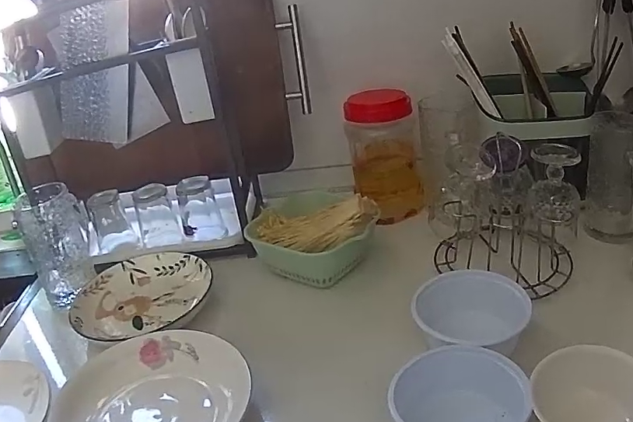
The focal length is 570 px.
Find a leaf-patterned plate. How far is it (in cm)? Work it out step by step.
Position in the image: (150, 292)
Edges: (68, 315), (211, 276)
Size in the image = √((211 − 68)² + (315 − 276)²) = 148 px
Real size ≈ 18.3 cm
Distance from the camera = focal length × real size / size in the image = 570 × 18.3 / 148 = 70.5 cm
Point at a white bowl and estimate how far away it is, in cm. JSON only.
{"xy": [596, 397], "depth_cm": 44.5}
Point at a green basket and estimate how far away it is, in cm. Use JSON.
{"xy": [306, 267], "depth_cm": 63.7}
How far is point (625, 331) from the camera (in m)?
0.510
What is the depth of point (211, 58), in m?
0.615
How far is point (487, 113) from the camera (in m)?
0.660
